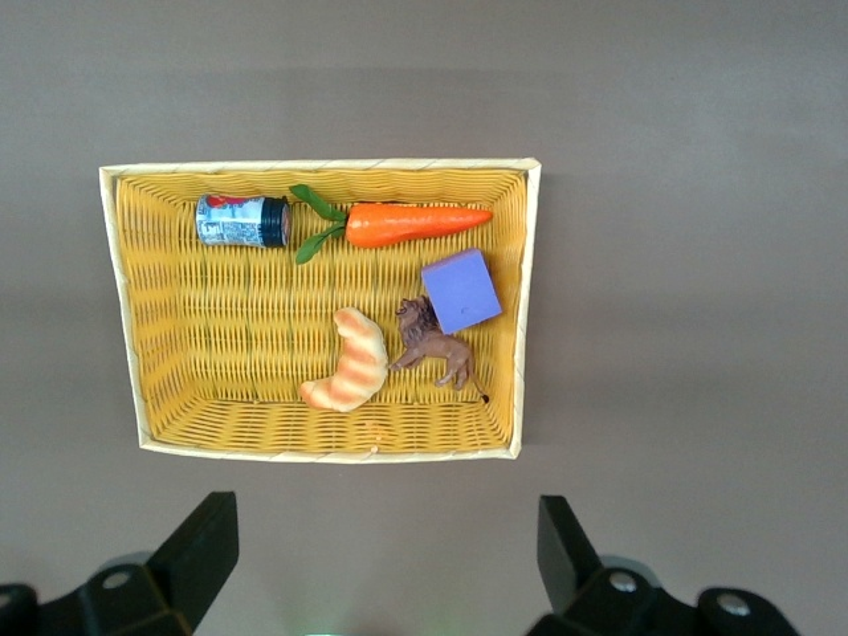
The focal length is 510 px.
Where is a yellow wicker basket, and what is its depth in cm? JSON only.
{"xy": [228, 325], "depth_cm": 54.3}
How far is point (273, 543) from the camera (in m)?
0.608
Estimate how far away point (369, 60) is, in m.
0.487
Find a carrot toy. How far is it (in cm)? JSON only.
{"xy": [372, 224], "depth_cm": 48.6}
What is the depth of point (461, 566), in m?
0.617
